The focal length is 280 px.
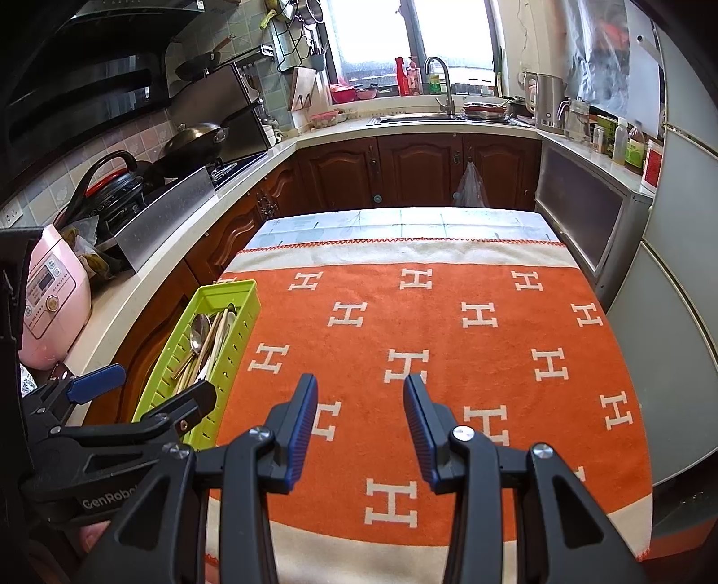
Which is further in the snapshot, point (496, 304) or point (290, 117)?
point (290, 117)

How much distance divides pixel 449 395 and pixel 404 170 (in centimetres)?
106.1

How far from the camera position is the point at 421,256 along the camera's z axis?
432 mm

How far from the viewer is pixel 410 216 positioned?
542 millimetres

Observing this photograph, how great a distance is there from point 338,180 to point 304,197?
0.17 meters

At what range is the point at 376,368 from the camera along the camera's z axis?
30.3cm

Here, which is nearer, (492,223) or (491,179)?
(492,223)

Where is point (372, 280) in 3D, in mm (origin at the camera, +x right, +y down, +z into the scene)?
(19, -44, 409)

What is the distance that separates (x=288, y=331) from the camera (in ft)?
1.19

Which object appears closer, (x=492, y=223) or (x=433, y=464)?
(x=433, y=464)

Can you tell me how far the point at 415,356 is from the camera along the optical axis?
306 millimetres

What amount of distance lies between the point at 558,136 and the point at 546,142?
0.10 m

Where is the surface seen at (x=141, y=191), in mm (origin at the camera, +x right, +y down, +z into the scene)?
(-551, -298, 479)

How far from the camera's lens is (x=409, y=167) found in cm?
105.1

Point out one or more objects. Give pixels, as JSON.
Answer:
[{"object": "grey fridge", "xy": [673, 315]}]

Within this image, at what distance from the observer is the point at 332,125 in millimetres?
1217

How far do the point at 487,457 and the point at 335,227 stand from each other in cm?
53.8

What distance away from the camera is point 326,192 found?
3.862ft
